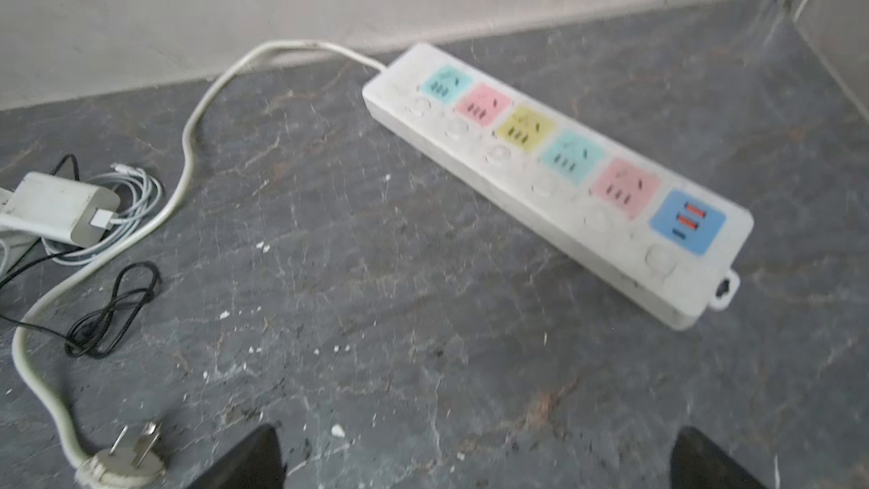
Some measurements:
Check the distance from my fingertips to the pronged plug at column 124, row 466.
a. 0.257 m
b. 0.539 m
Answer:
a.
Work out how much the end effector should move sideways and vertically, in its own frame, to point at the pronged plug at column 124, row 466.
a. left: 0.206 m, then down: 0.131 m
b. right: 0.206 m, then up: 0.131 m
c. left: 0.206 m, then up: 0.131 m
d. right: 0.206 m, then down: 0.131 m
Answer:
a.
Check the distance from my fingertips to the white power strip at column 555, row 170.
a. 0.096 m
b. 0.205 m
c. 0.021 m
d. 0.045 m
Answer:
b.
